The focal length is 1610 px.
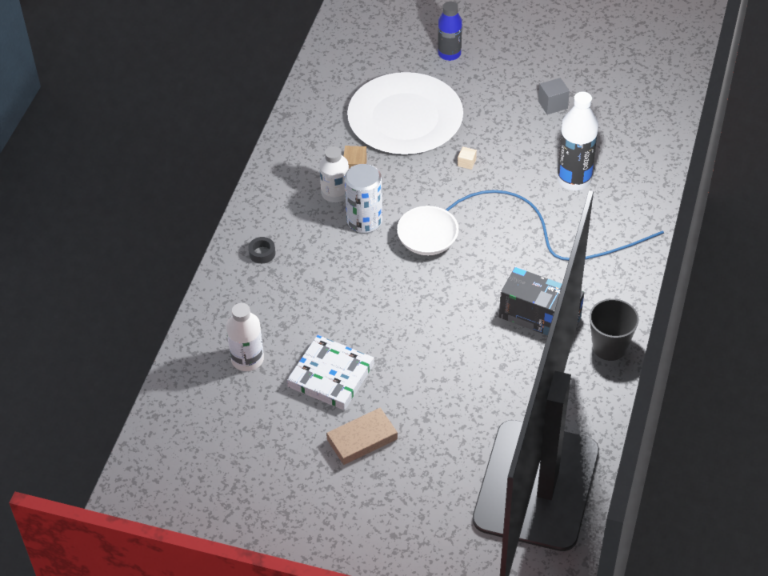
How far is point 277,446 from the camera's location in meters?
2.669

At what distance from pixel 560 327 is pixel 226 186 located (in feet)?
6.853

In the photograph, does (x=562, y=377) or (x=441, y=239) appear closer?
(x=562, y=377)

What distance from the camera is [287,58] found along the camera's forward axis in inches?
181.93

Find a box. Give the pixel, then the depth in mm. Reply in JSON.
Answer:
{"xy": [530, 300], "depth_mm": 2762}

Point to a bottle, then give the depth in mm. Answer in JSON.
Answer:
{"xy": [333, 174], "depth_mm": 2954}

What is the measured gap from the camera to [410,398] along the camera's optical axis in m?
2.727

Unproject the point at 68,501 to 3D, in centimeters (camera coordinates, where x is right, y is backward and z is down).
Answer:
(-72.3, -369.7, 48.9)

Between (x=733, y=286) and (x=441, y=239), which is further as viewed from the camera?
(x=733, y=286)

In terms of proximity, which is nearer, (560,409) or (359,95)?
(560,409)

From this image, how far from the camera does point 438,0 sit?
132.55 inches

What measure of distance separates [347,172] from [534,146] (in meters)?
0.412

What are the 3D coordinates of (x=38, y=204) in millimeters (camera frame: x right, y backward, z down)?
(-918, -4280, -222)

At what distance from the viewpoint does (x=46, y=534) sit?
2.364 m

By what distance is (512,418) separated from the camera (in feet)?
8.851

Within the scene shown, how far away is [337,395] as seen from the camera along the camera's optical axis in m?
2.705

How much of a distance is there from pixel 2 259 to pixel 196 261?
501mm

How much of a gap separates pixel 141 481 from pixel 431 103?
99.3 centimetres

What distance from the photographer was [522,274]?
9.184 ft
